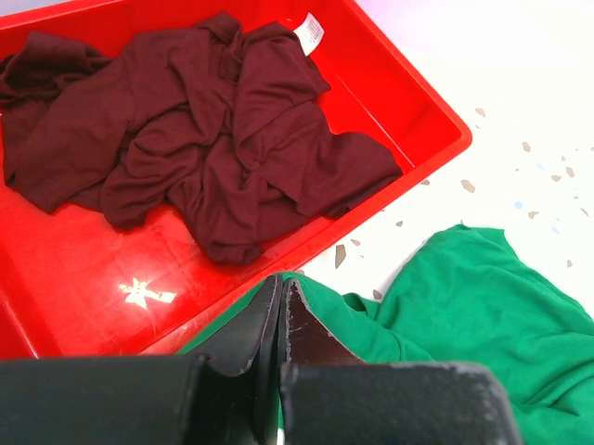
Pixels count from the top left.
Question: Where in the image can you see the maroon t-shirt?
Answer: (204, 139)

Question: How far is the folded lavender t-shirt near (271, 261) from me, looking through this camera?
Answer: I can't find the folded lavender t-shirt in this picture.

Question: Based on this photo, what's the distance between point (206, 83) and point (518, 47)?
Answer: 0.50 m

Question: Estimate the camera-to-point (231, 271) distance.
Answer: 0.32 m

